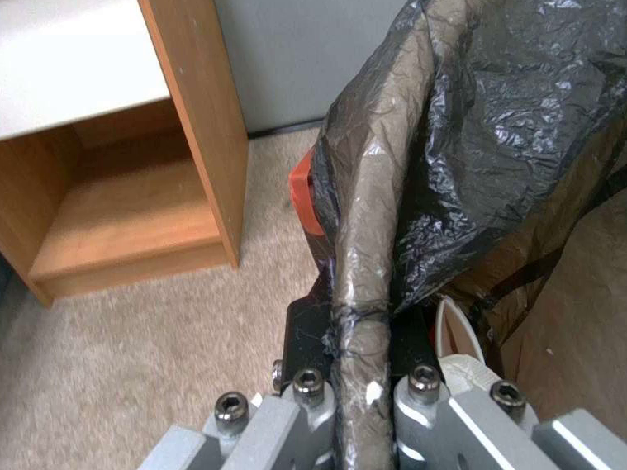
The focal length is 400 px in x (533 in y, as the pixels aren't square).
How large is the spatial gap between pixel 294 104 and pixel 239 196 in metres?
0.225

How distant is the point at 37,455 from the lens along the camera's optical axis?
2.005 feet

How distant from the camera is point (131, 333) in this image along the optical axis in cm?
71.4

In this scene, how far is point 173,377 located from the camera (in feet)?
2.136

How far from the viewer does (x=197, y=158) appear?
0.630 metres

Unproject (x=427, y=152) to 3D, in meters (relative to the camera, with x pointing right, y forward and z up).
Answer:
(0.035, 0.126, 0.019)

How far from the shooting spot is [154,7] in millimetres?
521

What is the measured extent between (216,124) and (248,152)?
0.729ft

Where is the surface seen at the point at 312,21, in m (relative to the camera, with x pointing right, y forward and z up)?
(-0.001, 0.832, 0.325)

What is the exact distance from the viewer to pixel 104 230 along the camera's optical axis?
2.545 feet

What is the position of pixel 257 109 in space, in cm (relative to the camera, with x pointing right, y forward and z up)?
(-13.0, 94.4, 21.8)

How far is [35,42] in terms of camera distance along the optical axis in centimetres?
51.9

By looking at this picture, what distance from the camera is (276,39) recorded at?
0.854 meters

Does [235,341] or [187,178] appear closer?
[235,341]

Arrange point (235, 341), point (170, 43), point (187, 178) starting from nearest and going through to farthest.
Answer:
point (170, 43) < point (235, 341) < point (187, 178)

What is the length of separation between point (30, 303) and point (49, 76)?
0.414 metres

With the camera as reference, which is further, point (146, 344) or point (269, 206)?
point (269, 206)

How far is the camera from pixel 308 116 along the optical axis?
0.961 m

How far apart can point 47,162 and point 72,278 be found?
202 millimetres

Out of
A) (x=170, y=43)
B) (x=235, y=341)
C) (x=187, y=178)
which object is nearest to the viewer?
(x=170, y=43)

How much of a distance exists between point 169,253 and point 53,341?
0.799 ft

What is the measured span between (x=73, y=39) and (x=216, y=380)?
1.349 ft

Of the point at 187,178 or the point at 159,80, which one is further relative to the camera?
the point at 187,178
